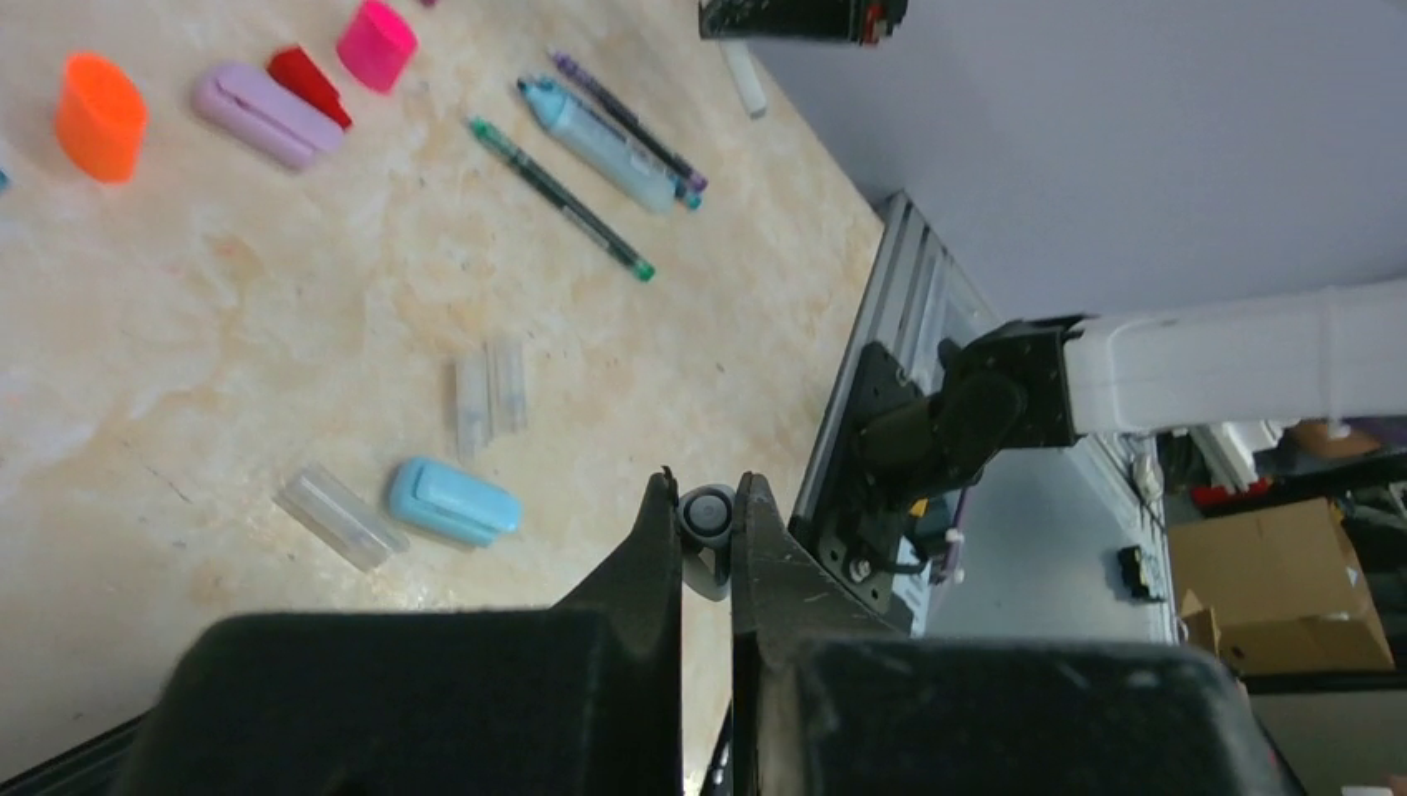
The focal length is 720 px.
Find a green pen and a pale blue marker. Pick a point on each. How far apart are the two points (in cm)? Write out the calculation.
Green pen: pixel (525, 166), depth ~ 35.3 cm
Pale blue marker: pixel (569, 120), depth ~ 37.4 cm
Gap in the image plane ~ 3.6 cm
Depth gap = 37.4 - 35.3 = 2.1 cm
Distance = sqrt(gap in the image plane**2 + depth gap**2) = sqrt(3.6**2 + 2.1**2) = 4.2 cm
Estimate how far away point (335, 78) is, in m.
0.301
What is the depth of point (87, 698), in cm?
18.9
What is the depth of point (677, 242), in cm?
42.6
